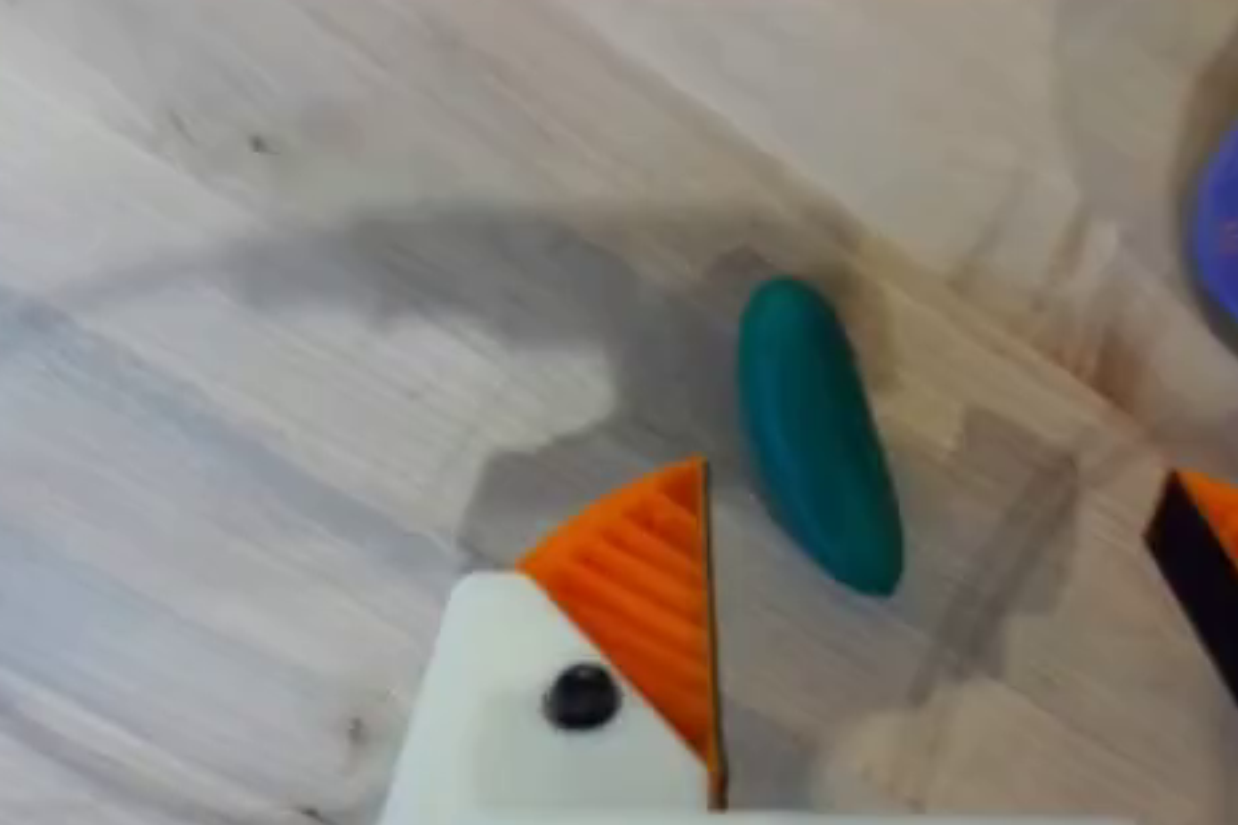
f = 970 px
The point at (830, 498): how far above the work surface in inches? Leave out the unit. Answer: 1.2
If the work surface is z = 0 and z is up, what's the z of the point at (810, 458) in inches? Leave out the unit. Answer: 1.2
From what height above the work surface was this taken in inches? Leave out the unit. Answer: 10.8
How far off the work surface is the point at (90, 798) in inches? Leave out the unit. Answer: 0.0
